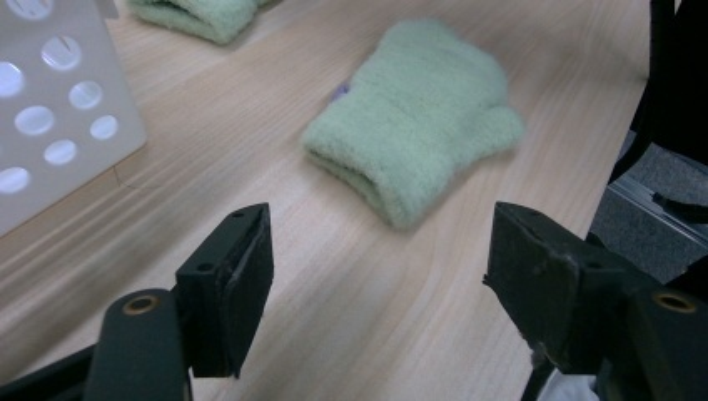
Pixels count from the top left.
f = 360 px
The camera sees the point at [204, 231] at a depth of 134 mm.
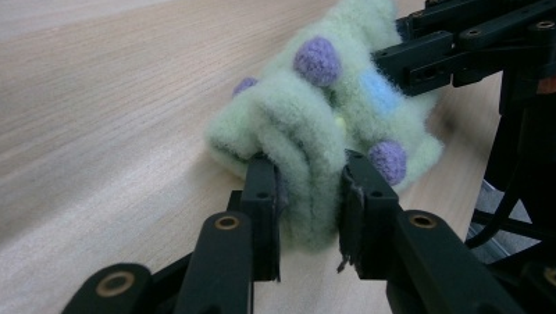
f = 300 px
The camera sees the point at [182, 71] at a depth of 128 mm.
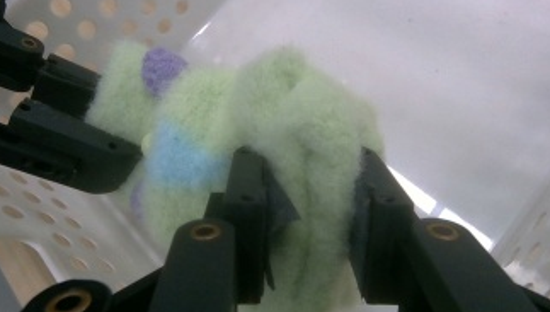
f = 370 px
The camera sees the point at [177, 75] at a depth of 100 mm.
